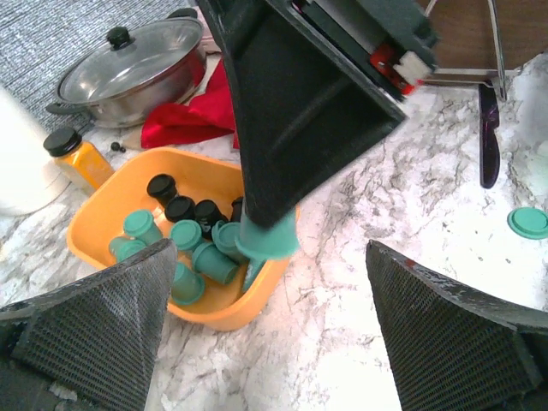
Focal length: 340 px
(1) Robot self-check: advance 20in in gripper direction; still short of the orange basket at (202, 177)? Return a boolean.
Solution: false
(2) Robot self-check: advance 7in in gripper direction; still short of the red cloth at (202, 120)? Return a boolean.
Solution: true
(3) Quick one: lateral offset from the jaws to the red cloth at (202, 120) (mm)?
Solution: left: 100mm
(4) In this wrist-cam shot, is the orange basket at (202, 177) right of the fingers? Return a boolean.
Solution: false
